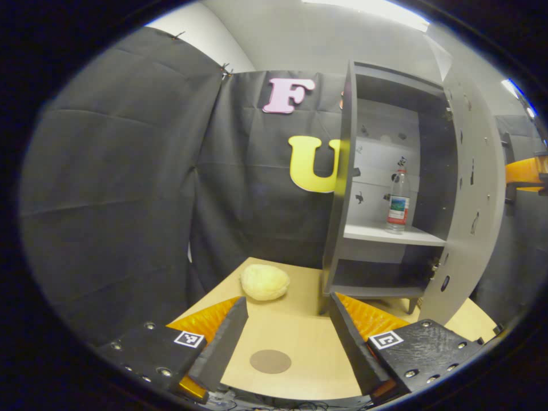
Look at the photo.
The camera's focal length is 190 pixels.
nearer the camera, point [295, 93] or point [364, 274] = point [364, 274]
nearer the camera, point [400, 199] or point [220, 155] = point [400, 199]
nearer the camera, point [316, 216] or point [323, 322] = point [323, 322]
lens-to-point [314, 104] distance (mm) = 920
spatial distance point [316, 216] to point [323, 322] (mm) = 566
